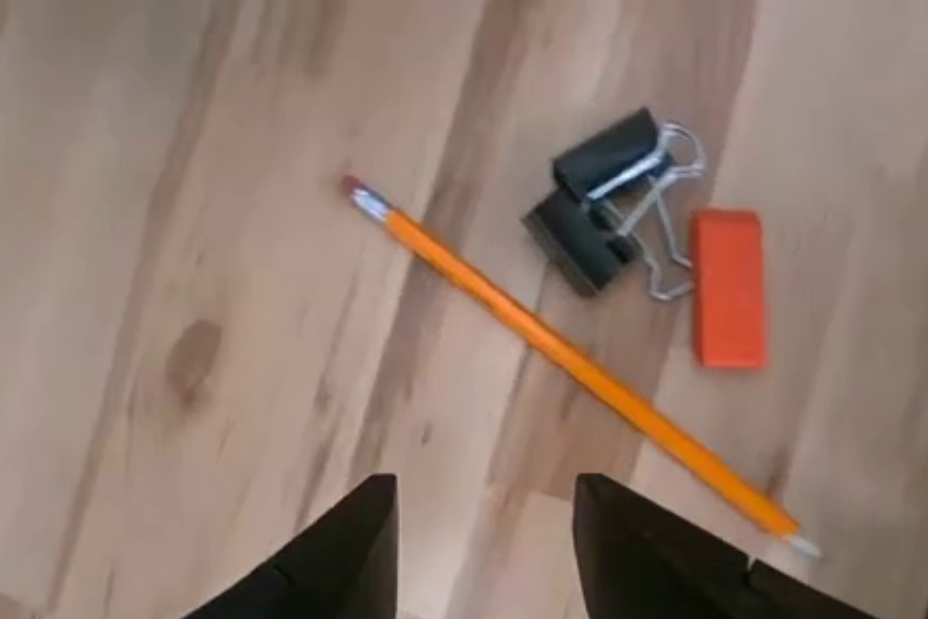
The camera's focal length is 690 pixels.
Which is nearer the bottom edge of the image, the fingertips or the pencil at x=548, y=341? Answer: the fingertips
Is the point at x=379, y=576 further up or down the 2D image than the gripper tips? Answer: down
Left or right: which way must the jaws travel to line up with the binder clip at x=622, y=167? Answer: right
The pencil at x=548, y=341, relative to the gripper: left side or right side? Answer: right
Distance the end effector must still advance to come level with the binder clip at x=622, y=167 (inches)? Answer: 4.9 in
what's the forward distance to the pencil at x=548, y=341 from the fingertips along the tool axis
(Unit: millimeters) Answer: 115 mm
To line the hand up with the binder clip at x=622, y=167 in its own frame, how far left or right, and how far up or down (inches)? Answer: 1.8 in right; 1.7 in up
